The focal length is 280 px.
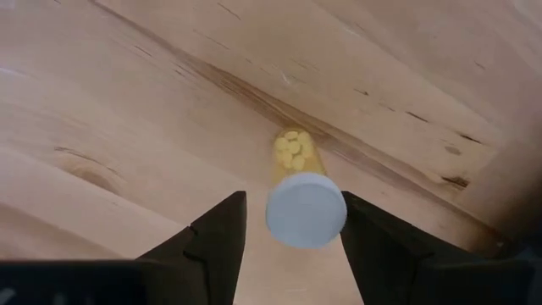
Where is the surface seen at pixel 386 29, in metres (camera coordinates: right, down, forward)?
(0.054, -0.057, 0.123)

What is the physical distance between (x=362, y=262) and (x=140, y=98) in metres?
0.125

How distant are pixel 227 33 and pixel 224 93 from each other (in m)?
0.028

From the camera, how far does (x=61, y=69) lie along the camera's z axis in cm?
13.3

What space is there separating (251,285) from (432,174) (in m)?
0.135

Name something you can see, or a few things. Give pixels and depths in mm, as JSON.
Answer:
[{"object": "small yellow-pill bottle", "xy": [305, 203], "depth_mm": 86}]

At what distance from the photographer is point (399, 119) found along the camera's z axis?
0.458 ft

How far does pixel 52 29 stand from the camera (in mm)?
126

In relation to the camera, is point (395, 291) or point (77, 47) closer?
point (395, 291)

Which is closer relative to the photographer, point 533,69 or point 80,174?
point 533,69

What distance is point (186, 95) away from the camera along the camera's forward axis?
0.450 feet

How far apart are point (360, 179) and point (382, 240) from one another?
0.279 feet

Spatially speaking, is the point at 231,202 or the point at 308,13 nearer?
the point at 231,202

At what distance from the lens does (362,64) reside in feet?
0.426

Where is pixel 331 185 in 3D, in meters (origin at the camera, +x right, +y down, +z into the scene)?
(0.020, 0.010, 0.085)

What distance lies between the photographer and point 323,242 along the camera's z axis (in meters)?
0.091

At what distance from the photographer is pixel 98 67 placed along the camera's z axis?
13.3cm

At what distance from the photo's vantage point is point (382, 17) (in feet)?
0.399
